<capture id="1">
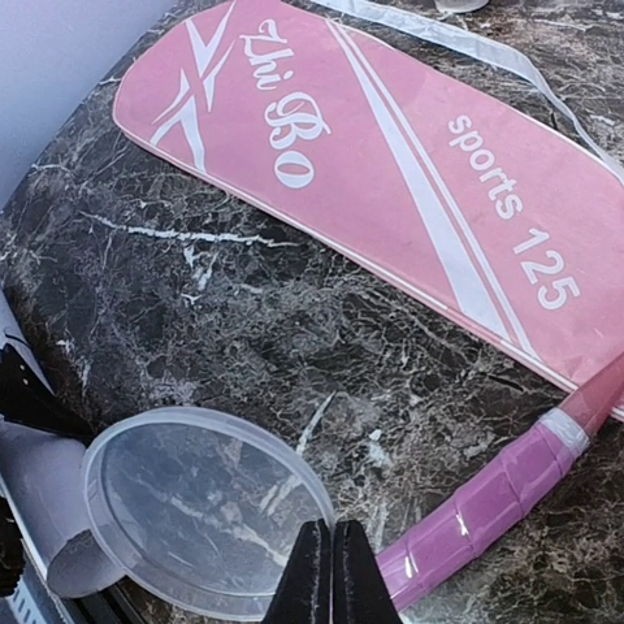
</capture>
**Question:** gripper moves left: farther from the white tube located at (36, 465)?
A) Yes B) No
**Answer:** B) No

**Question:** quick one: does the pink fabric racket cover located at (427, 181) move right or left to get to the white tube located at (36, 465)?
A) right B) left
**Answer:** B) left

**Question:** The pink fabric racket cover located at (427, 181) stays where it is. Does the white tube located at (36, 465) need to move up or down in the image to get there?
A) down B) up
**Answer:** B) up

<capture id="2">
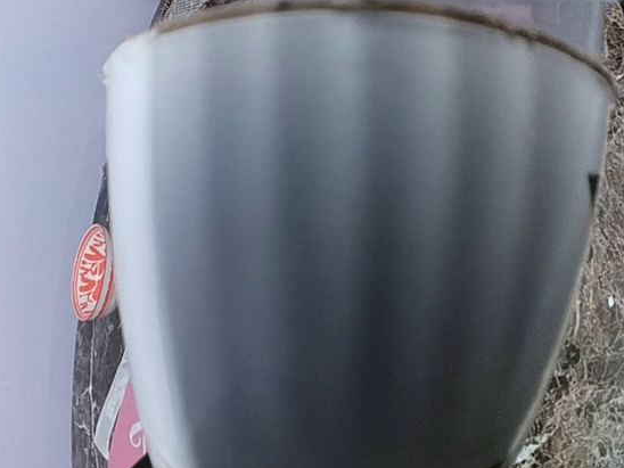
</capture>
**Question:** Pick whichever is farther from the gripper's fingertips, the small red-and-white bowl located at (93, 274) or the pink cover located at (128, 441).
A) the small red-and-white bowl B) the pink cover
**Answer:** A) the small red-and-white bowl

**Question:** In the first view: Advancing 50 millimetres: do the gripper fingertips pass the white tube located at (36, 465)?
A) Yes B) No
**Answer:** B) No

